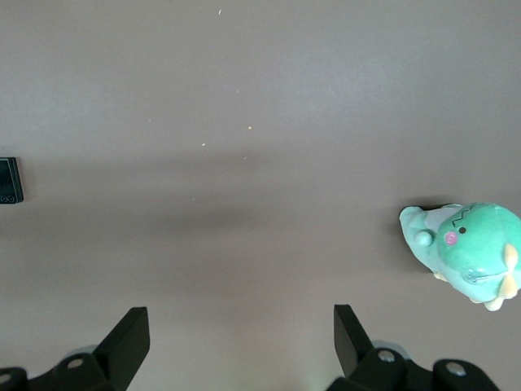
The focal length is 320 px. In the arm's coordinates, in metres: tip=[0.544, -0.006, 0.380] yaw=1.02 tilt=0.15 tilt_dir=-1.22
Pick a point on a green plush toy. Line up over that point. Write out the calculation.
Green plush toy: at (468, 248)
Going straight down, the gripper lands at: (274, 179)
Gap right in the picture ≈ 0.240 m
Gap up in the picture ≈ -0.054 m
Picture right, in the arm's axes = (cos(yaw), sin(yaw)) = (cos(1.02), sin(1.02)) = (0.523, 0.852)
Picture up, in the arm's axes = (-sin(yaw), cos(yaw)) = (-0.852, 0.523)
Move = gap right × picture right + gap up × picture up = 0.240 × (0.523, 0.852) + (-0.054) × (-0.852, 0.523) = (0.172, 0.176) m
Target = tip + move = (0.544, -0.006) + (0.172, 0.176) = (0.716, 0.170) m
Length of the move = √(0.172² + 0.176²) = 0.246 m
Lined up already (within 0.02 m)? 0.246 ≥ 0.02, so no
